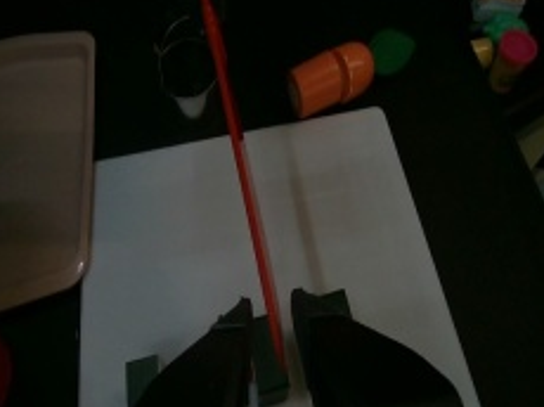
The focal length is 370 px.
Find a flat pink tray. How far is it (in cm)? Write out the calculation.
Location: (17, 171)
Endpoints: (28, 36), (28, 301)
Size in the image = 301 - 36 = 265 px
Actual size ≈ 20.4 cm
Depth = focal length × actual size / size in the image = 370 × 20.4 / 265 = 28.5 cm
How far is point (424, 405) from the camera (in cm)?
7.3
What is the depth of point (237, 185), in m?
0.291
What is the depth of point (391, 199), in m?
0.282
